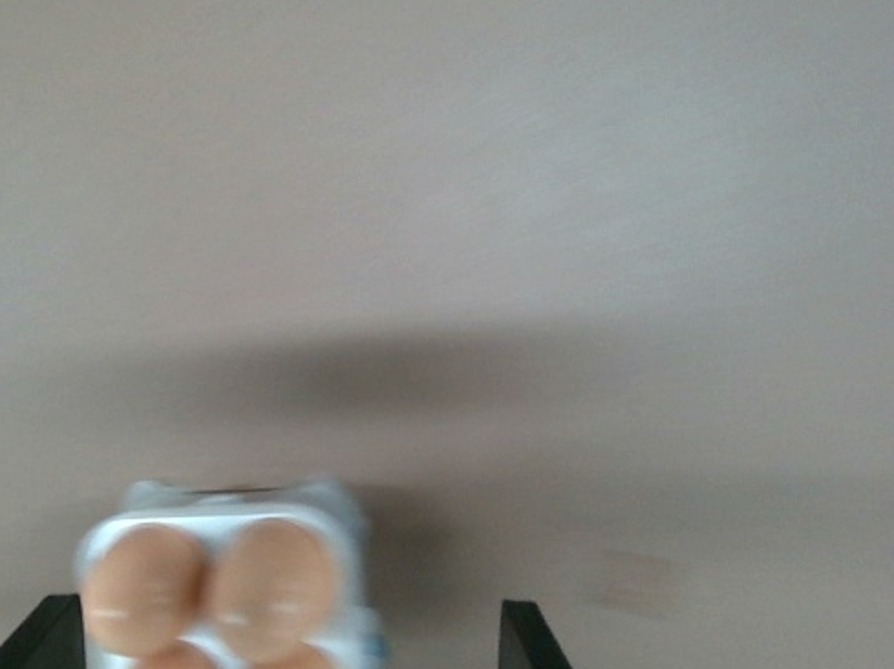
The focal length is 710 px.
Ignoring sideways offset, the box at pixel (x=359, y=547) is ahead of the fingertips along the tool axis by 10.8 cm.
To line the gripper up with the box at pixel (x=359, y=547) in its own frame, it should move 1.8 cm right and 2.6 cm down.
